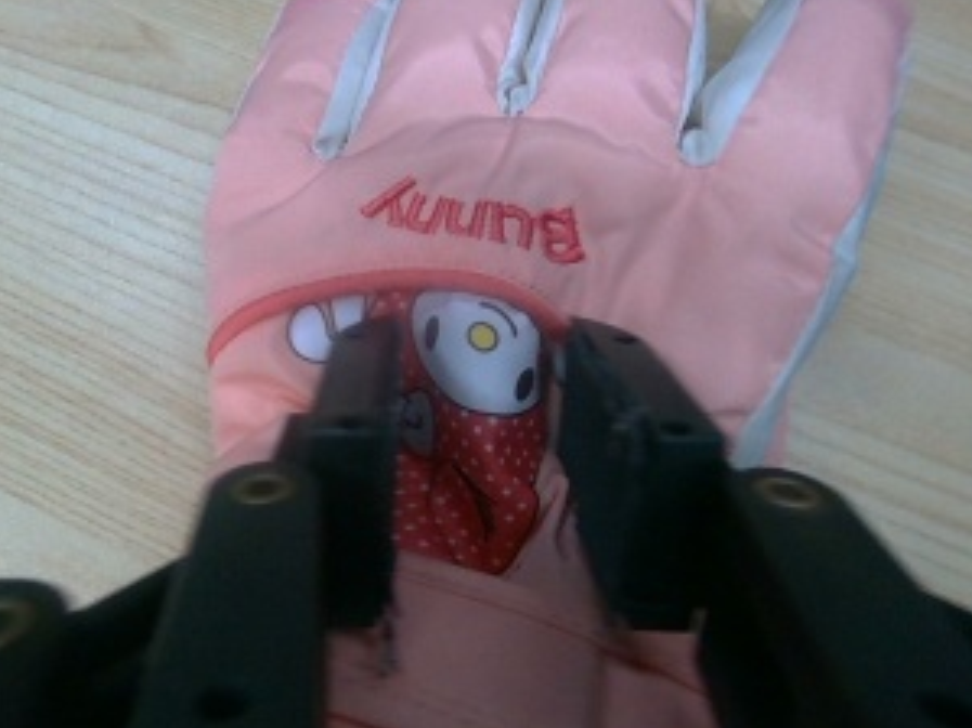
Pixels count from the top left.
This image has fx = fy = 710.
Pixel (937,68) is 0 mm above the table.
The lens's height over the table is 125 mm.
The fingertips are 17 mm off the table.
